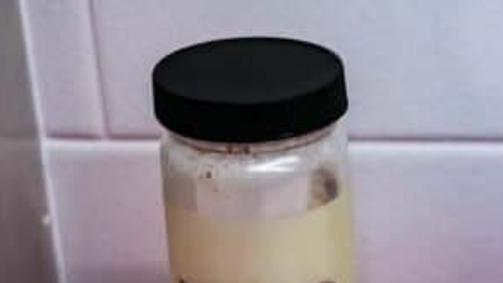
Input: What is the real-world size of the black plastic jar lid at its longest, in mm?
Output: 61
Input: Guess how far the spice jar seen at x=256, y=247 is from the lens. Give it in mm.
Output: 958
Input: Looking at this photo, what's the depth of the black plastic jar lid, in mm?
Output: 932
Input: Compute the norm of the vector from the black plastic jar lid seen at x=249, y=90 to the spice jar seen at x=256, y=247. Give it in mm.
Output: 55
